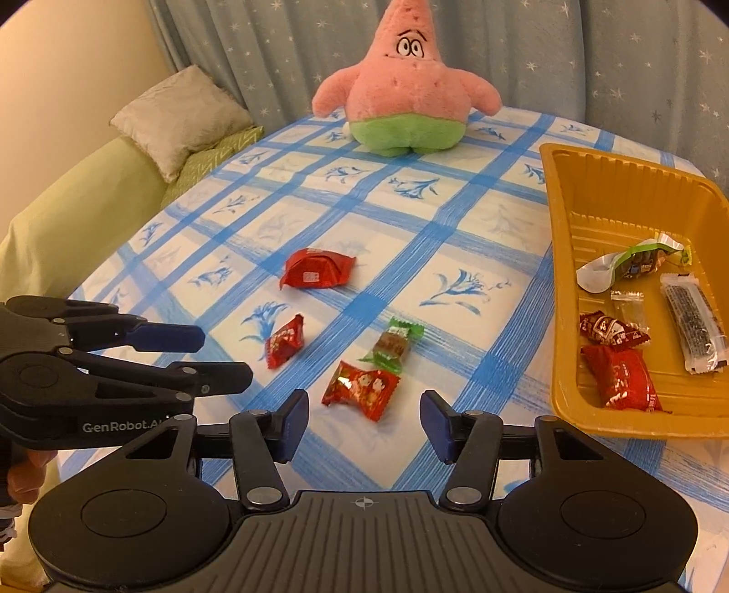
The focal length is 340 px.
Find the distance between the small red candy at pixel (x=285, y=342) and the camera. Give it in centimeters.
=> Approx. 24.6 cm
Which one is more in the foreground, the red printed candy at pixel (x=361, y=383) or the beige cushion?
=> The red printed candy
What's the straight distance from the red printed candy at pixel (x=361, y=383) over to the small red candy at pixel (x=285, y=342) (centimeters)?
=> Approx. 7.2 cm
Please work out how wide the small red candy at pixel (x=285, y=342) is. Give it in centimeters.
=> Approx. 2.2 cm
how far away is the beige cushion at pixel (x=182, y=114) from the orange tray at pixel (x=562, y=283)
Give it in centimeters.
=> Approx. 132.0 cm
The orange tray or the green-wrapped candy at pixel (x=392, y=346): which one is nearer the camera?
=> The orange tray
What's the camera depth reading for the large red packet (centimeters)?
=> Approx. 29.1 cm
